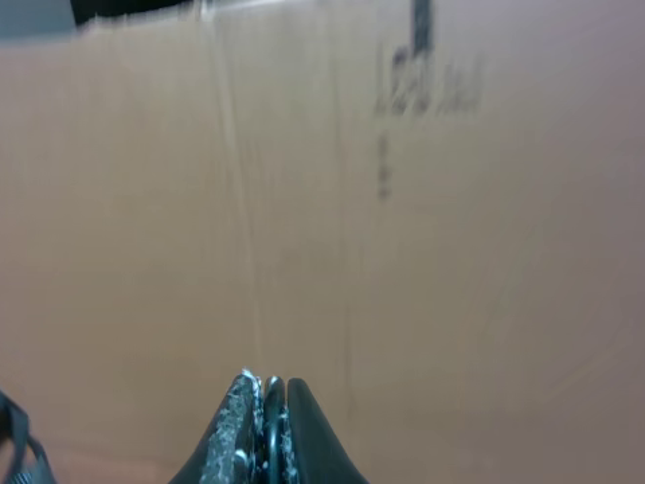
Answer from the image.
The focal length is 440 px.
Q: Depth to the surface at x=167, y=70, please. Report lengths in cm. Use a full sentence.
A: The range from the camera to the surface at x=167, y=70 is 54.0 cm.
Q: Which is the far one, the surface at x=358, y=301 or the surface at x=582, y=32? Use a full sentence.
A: Between the surface at x=358, y=301 and the surface at x=582, y=32, the one lying at greater depth is the surface at x=358, y=301.
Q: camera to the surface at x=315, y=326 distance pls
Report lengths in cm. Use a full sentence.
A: The z-distance from the camera to the surface at x=315, y=326 is 63.6 cm.
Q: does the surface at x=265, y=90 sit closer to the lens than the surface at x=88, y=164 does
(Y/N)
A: Y
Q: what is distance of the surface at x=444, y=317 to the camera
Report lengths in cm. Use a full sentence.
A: The camera depth at the surface at x=444, y=317 is 59.2 cm.
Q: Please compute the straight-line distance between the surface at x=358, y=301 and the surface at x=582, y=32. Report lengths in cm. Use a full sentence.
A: The direct distance between the surface at x=358, y=301 and the surface at x=582, y=32 works out to 38.7 cm.
